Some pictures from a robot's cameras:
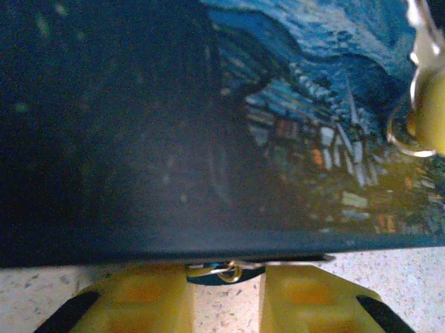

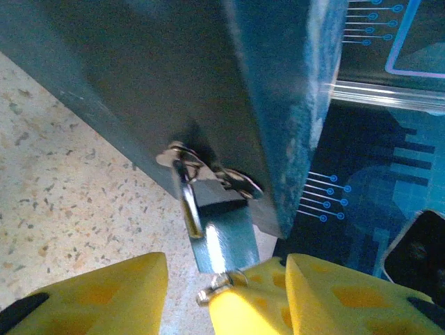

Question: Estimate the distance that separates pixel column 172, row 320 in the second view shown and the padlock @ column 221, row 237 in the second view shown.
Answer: About 16.0 centimeters.

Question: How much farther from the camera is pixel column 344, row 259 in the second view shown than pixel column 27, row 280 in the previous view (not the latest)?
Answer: 58.6 centimeters.

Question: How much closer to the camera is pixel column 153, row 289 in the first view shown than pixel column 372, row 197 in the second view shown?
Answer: 61.7 centimeters.

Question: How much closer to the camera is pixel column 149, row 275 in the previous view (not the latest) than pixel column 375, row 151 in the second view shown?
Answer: 64.4 centimeters.

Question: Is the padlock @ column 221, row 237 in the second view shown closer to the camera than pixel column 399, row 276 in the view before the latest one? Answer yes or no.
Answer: Yes.

